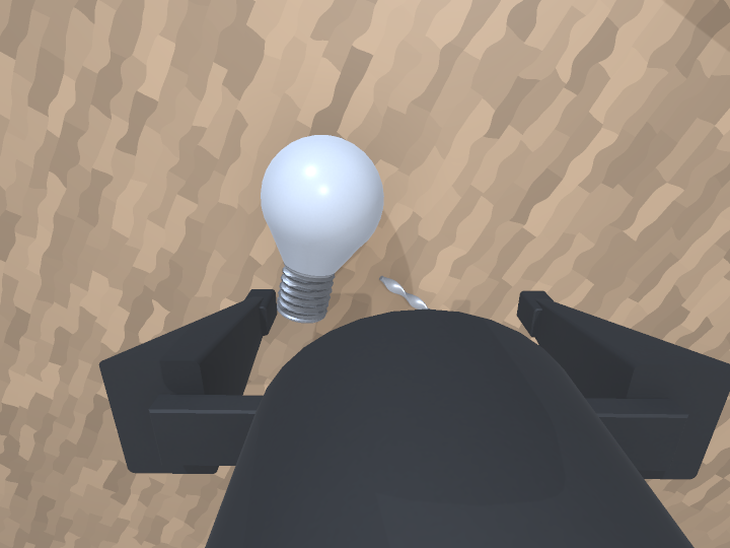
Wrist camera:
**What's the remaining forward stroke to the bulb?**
2.1 centimeters

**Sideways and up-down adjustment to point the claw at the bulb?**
left 3.0 centimeters / up 2.7 centimeters

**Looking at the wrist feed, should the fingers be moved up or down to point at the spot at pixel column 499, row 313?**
down

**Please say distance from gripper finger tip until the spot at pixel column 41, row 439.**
29.0 centimeters

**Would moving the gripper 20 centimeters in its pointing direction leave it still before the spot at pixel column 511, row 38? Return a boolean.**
false

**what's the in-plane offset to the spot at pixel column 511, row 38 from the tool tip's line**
right 5.2 centimeters / up 9.6 centimeters

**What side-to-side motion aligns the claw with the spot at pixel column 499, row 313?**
right 6.3 centimeters

